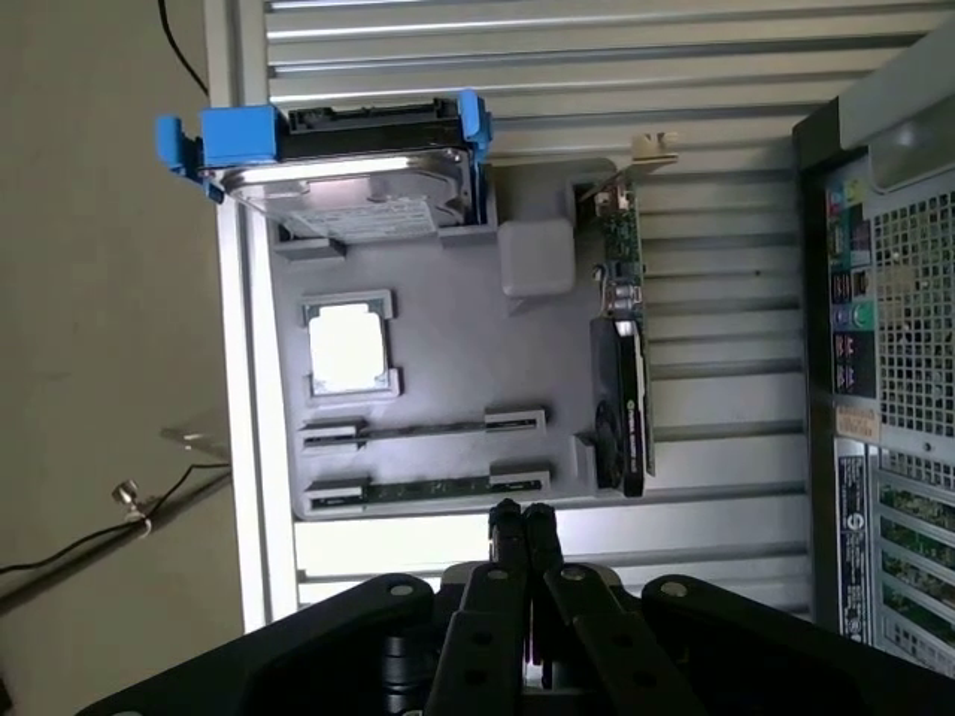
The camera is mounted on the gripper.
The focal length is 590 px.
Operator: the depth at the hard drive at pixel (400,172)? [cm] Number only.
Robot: 21.7
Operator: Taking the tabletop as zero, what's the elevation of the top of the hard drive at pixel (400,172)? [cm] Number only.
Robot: 16.8
